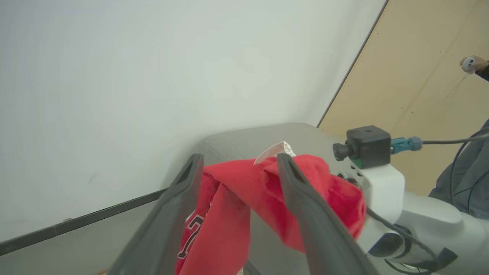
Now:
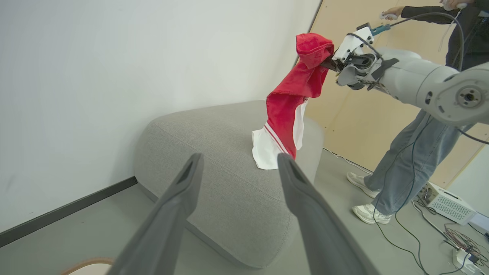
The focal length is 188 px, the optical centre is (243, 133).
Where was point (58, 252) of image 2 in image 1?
[113, 243]
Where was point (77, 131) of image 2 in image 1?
[144, 143]
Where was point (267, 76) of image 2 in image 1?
[309, 100]
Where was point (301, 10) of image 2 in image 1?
[350, 37]
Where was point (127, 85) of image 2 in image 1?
[187, 107]
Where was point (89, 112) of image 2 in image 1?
[156, 128]
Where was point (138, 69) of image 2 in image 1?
[198, 94]
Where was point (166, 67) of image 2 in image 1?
[220, 92]
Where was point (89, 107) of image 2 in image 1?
[156, 124]
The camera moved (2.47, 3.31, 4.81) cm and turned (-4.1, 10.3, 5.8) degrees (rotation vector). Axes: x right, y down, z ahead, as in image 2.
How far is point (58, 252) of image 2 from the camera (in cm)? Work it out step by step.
Same point in image 1: (113, 243)
Lens distortion: too large to triangulate
Depth ≈ 46.1 cm
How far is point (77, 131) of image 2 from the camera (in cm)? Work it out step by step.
Same point in image 1: (144, 143)
Lens distortion: too large to triangulate
Depth ≈ 47.1 cm
